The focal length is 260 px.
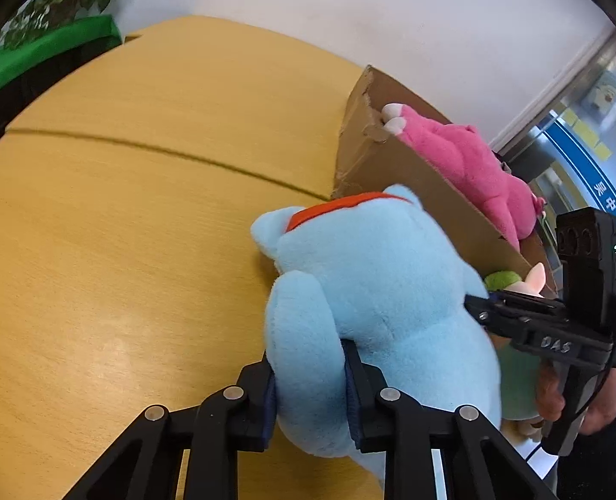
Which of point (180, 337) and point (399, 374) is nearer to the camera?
point (399, 374)

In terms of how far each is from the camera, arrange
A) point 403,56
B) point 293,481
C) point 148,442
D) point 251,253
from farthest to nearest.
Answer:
1. point 403,56
2. point 251,253
3. point 293,481
4. point 148,442

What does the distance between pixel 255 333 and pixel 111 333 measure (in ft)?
0.320

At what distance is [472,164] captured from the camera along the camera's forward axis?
13.29 inches

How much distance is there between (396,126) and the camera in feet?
1.119

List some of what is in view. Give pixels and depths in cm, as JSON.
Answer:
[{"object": "light-blue plush toy", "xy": [382, 305], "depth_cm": 10.4}, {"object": "pink plush toy", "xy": [463, 163], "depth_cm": 34.1}, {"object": "yellow wooden table", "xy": [120, 236], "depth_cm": 15.7}]

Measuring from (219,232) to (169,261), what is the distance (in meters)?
0.046

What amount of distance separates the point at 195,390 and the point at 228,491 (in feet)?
0.362

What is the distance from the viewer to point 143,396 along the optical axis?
11.5 centimetres

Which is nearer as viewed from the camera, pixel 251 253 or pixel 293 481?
pixel 293 481

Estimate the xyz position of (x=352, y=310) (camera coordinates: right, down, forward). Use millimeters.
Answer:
(18, 24, 105)

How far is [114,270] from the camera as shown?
0.475ft

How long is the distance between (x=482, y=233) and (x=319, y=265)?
0.674 feet

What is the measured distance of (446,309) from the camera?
0.110 metres

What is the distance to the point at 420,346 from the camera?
4.12 inches

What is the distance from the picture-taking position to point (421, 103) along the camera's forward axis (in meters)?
0.420

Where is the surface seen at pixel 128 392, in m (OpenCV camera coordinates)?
(-0.107, 0.081, 0.112)

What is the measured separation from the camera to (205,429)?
56mm
